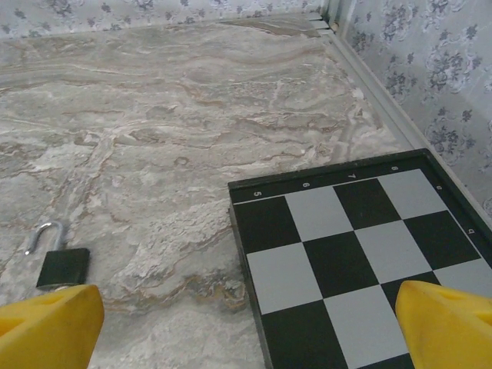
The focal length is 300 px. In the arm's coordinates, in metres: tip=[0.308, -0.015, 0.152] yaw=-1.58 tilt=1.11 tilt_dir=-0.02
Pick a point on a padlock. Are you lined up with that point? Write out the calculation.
Padlock: at (64, 269)
Spot straight below the gripper: (244, 359)
Gap right in the picture ≈ -0.138 m
Gap up in the picture ≈ 0.056 m
Picture right, in the arm's axes = (cos(yaw), sin(yaw)) = (cos(-1.58), sin(-1.58)) = (-0.009, -1.000)
Picture up, in the arm's axes = (-sin(yaw), cos(yaw)) = (1.000, -0.009)
Move = gap right × picture right + gap up × picture up = -0.138 × (-0.009, -1.000) + 0.056 × (1.000, -0.009) = (0.057, 0.137) m
Target = tip + move = (0.308, -0.015) + (0.057, 0.137) = (0.365, 0.122) m
Length of the move = √(0.057² + 0.137²) = 0.148 m
Lined up (within 0.02 m)? 0.148 ≥ 0.02, so no
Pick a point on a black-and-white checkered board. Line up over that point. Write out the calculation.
Black-and-white checkered board: at (330, 251)
Spot straight below the gripper: (244, 359)
Gap right in the picture ≈ 0.058 m
Gap up in the picture ≈ 0.061 m
Picture right, in the arm's axes = (cos(yaw), sin(yaw)) = (cos(-1.58), sin(-1.58)) = (-0.009, -1.000)
Picture up, in the arm's axes = (-sin(yaw), cos(yaw)) = (1.000, -0.009)
Move = gap right × picture right + gap up × picture up = 0.058 × (-0.009, -1.000) + 0.061 × (1.000, -0.009) = (0.060, -0.059) m
Target = tip + move = (0.308, -0.015) + (0.060, -0.059) = (0.368, -0.074) m
Length of the move = √(0.060² + (-0.059)²) = 0.084 m
Lined up before moving (within 0.02 m)? 0.084 ≥ 0.02, so no
